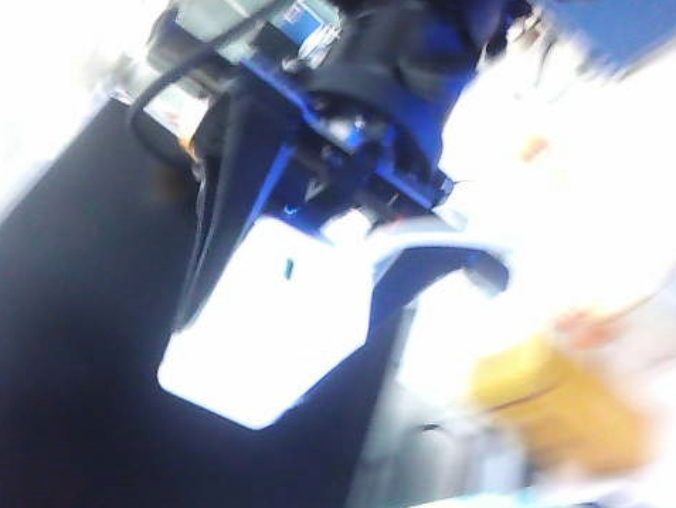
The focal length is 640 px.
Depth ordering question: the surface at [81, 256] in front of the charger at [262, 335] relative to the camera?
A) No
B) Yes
A) No
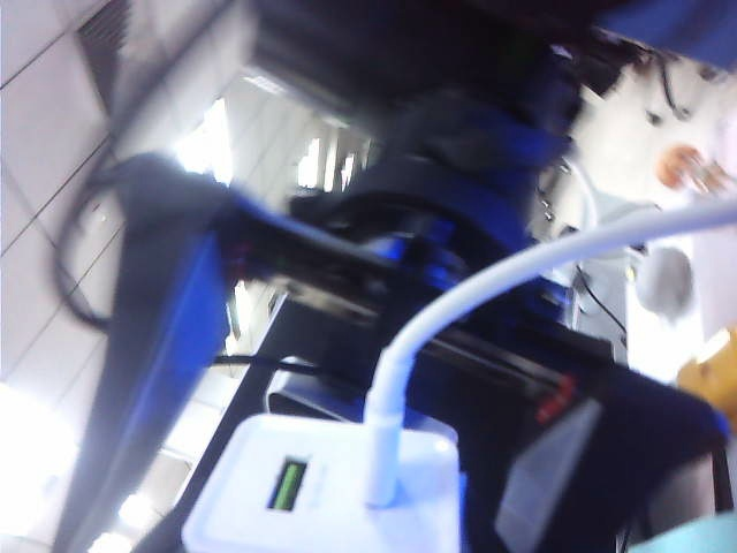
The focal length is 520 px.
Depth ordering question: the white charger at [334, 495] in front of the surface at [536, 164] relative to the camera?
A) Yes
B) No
A) Yes
